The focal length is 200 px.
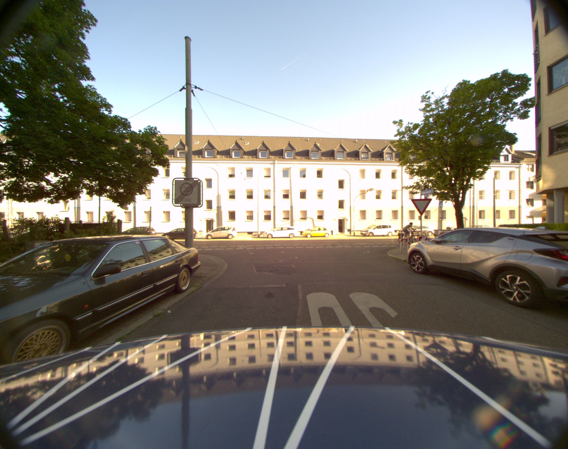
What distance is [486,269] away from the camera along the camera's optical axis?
173 inches

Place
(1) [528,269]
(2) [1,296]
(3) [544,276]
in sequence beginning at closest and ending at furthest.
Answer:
(2) [1,296] < (3) [544,276] < (1) [528,269]

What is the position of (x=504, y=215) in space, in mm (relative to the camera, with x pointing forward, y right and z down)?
(31484, 34649, -1715)

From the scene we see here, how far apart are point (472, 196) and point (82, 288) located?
1693 inches

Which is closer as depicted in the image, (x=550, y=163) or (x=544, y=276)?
(x=544, y=276)

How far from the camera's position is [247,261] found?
943 cm

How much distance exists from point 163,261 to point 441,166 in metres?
15.5

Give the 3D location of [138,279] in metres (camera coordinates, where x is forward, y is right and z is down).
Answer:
(3.42, -2.52, 0.91)

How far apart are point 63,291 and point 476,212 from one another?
43.6 m

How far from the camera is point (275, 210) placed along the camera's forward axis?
94.3 feet

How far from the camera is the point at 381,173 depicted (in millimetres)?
30308

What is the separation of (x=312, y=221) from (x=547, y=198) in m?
21.3

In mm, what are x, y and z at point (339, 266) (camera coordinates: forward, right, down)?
(8015, 2181, 1574)

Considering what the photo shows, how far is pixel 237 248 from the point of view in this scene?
48.1 feet

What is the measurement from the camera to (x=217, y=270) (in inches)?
307

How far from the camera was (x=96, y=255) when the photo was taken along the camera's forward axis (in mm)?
3039

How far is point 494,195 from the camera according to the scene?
28.9 meters

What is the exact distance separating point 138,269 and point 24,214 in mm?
40864

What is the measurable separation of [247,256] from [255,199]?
1846 cm

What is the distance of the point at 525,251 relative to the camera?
12.6 feet

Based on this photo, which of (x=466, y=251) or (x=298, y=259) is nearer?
(x=466, y=251)

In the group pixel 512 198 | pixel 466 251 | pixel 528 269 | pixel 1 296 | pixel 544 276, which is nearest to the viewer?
pixel 1 296

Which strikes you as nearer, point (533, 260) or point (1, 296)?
point (1, 296)
